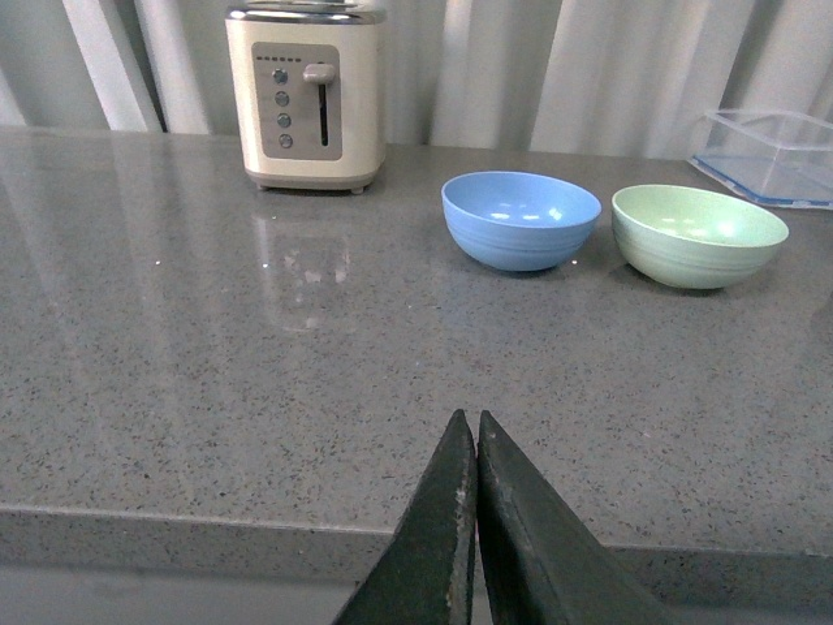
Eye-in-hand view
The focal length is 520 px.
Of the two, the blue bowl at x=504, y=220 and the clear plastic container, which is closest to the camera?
The blue bowl is closer.

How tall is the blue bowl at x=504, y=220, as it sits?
Its top is 2.2 inches up.

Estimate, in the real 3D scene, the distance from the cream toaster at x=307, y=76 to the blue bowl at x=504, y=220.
Straight line: 9.0 inches.

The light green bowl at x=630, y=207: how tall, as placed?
It stands 2.2 inches high.

